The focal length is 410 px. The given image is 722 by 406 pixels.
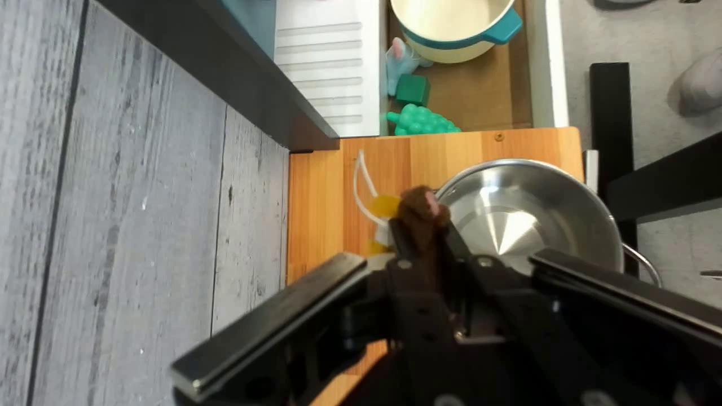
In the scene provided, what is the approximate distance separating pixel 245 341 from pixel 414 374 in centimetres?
3.7

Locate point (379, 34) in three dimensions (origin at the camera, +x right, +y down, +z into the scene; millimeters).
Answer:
(19, -169, 411)

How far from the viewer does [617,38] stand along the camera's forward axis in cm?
99.3

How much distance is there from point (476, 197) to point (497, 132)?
0.081 m

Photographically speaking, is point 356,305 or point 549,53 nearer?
point 356,305

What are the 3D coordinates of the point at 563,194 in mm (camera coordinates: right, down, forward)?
(155, -7, 315)

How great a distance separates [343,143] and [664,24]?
995 millimetres

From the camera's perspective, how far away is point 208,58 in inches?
8.54

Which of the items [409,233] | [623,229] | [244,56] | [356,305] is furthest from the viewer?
[623,229]

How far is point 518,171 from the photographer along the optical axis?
31.4 centimetres

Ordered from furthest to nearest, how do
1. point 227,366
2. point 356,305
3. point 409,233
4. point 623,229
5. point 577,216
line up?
point 623,229 → point 577,216 → point 409,233 → point 356,305 → point 227,366

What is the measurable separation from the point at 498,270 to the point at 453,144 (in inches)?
11.08

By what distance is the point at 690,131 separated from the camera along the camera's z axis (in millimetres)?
932

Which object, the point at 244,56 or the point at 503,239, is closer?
the point at 244,56

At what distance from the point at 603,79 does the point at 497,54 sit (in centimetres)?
62.9

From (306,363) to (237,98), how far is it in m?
0.211

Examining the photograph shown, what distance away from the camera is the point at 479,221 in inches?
13.45

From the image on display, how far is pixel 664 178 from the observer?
677 mm

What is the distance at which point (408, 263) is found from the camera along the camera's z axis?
0.406 ft

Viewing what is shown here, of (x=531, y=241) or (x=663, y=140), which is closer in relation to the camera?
(x=531, y=241)

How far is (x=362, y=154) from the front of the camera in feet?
1.332

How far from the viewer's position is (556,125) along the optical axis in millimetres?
405

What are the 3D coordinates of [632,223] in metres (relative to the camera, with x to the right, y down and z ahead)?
(0.565, 0.041, 0.863)
